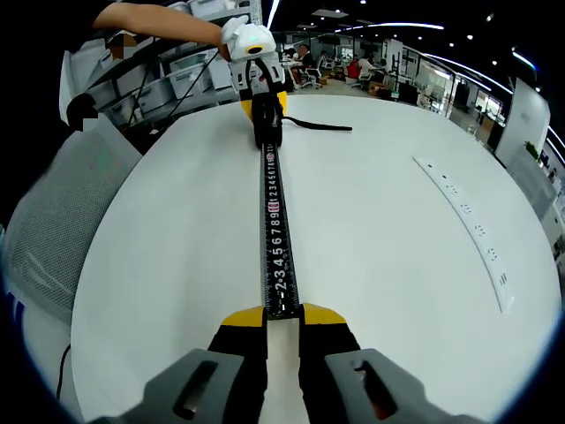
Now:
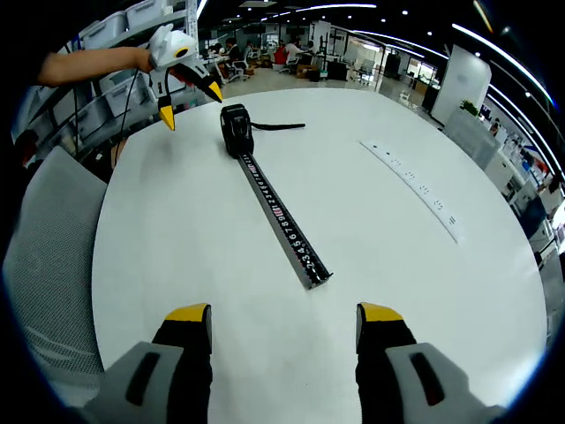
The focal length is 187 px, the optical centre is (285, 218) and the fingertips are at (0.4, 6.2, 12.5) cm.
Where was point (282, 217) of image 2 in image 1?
[276, 214]
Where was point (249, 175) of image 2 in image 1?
[263, 163]
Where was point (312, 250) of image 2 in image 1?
[292, 266]
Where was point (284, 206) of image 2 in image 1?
[284, 201]
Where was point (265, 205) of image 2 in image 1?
[261, 196]
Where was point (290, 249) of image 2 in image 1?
[265, 256]
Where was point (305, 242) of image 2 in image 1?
[288, 252]
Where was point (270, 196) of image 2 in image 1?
[275, 188]
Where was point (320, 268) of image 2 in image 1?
[292, 294]
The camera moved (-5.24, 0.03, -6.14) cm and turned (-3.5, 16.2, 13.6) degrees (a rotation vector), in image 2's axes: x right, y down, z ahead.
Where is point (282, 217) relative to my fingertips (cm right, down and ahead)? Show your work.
In image 1: (276, 214)
Lens distortion: small
Corrected for the turn = (276, 214) rotated by (3.5, -16.2, -13.6) degrees = (219, 211)
Disparity in x = 219 − 282 = -63 px
Pixels from centre = 219 − 285 = -66 px
Depth = (focal length × move right − pixels from centre × move ahead) / disparity = (187 × (-5.24) − (-66) × (-6.14)) / (-63) = (-979.88 − 405.24) / (-63) = -1385.12 / (-63) = 22.0 cm
Right of the camera = (x − centre x) × depth / focal length = (282 − 285) × 22.0 / 187 = -0.4 cm
Down from the camera = (y − centre y) × depth / focal length = (217 − 218) × 22.0 / 187 = -0.1 cm
From the fingertips = (right, down, depth) − fingertips = (-0.4, -0.1, 22.0) − (0.4, 6.2, 12.5) = (-0.8, -6.3, 9.5) cm
Would closing now pinch that exact spot? no
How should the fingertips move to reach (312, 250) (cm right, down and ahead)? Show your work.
In image 1: (292, 266)
Lens distortion: small
Corrected for the turn = (292, 266) rotated by (3.5, -16.2, -13.6) degrees = (249, 258)
Disparity in x = 249 − 312 = -63 px
Pixels from centre = 249 − 285 = -36 px
Depth = (focal length × move right − pixels from centre × move ahead) / disparity = (187 × (-5.24) − (-36) × (-6.14)) / (-63) = (-979.88 − 221.04) / (-63) = -1200.92 / (-63) = 19.1 cm
Right of the camera = (x − centre x) × depth / focal length = (312 − 285) × 19.1 / 187 = 2.8 cm
Down from the camera = (y − centre y) × depth / focal length = (250 − 218) × 19.1 / 187 = 3.3 cm
From the fingertips = (right, down, depth) − fingertips = (2.8, 3.3, 19.1) − (0.4, 6.2, 12.5) = (2.4, -2.9, 6.6) cm
Would closing now pinch that exact spot? no
